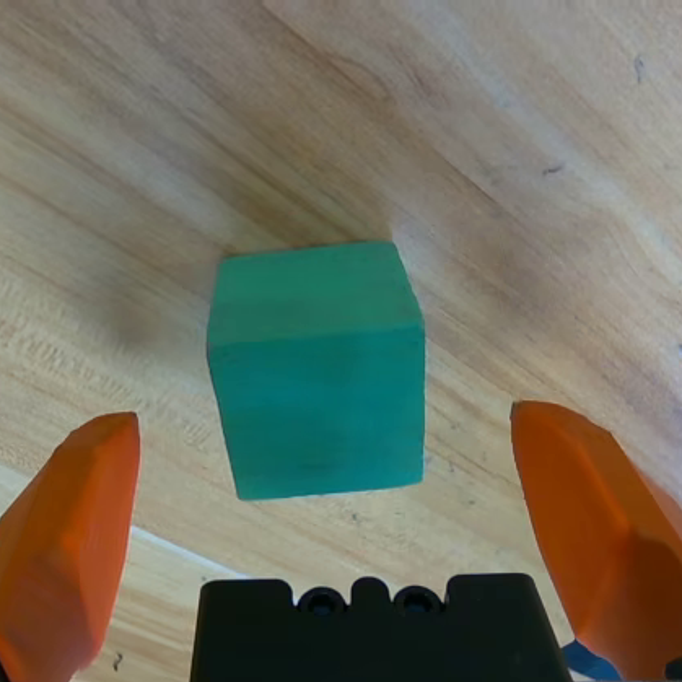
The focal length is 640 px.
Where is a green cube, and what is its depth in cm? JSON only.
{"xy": [316, 367], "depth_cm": 11.9}
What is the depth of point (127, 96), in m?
0.128
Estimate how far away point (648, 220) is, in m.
0.145
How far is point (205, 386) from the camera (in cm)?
17.1
